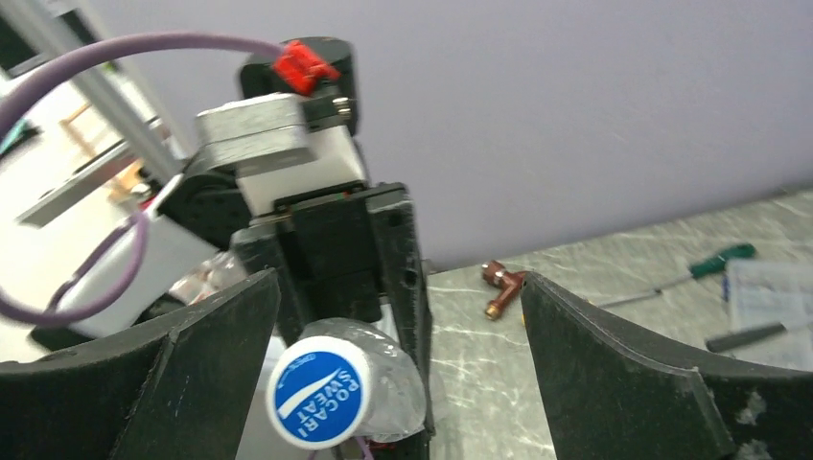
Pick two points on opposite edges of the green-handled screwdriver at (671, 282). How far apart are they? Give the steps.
Physical size: about 20.1 cm
Opposite edges: (616, 306), (754, 247)
Apparent size = sqrt((754 - 616)^2 + (306 - 247)^2) = 150 px
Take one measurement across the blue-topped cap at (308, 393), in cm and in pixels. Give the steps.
Physical size: about 3.0 cm
Opposite edges: (266, 393), (369, 393)
Apparent size = 369 - 266 = 103 px
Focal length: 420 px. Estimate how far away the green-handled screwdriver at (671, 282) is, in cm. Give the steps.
Depth = focal length * physical size / apparent size = 420 * 20.1 / 150 = 56.3 cm
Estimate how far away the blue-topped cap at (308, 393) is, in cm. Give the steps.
Depth = focal length * physical size / apparent size = 420 * 3.0 / 103 = 12.2 cm
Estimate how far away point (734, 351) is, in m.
0.467
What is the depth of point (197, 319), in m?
0.097
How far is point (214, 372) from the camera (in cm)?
10.3
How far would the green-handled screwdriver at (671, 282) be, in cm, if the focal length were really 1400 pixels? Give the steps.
Depth = focal length * physical size / apparent size = 1400 * 20.1 / 150 = 187.6 cm
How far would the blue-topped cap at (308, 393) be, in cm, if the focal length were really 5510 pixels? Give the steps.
Depth = focal length * physical size / apparent size = 5510 * 3.0 / 103 = 160.5 cm
